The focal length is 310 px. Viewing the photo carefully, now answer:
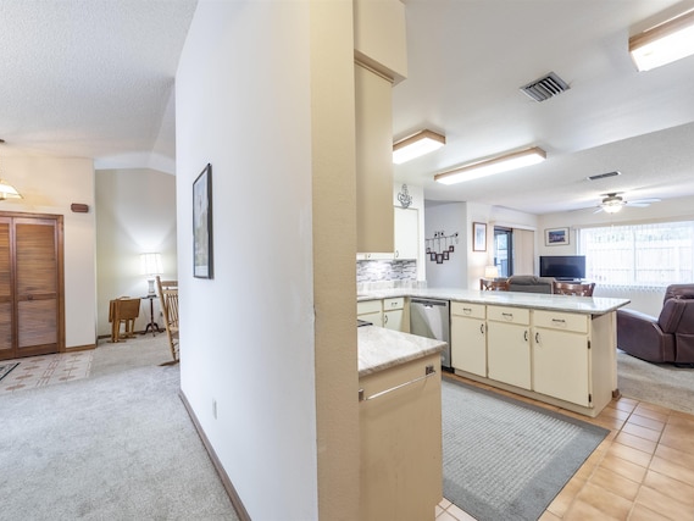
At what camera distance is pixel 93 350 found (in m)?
4.65

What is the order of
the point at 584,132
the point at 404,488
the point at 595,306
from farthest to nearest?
the point at 584,132 > the point at 595,306 > the point at 404,488

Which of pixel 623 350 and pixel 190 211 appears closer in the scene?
pixel 190 211

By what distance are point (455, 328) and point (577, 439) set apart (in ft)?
4.57

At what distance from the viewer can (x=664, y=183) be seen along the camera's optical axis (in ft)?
15.4

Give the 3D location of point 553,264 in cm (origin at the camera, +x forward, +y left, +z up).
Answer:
(751, -517, -9)

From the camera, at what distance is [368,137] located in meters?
1.24

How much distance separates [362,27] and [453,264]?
5655 millimetres

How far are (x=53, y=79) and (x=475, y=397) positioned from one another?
454cm

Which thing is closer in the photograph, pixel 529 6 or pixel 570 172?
pixel 529 6

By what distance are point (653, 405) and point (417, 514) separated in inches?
101

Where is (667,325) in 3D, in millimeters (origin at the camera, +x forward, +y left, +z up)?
(3277, -3559, -716)

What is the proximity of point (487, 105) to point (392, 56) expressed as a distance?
1.49 metres

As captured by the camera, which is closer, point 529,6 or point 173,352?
point 529,6

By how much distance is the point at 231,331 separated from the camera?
1.65 metres

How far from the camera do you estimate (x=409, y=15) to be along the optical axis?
155 centimetres

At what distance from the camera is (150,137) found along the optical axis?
4.07 meters

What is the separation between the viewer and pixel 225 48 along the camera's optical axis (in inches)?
64.7

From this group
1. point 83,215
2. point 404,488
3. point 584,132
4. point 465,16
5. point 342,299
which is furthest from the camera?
point 83,215

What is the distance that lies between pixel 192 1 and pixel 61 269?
434cm

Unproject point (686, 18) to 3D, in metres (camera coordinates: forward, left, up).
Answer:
(1.42, -1.63, 1.16)

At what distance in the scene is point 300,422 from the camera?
102 centimetres

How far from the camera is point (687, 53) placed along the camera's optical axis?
62.2 inches
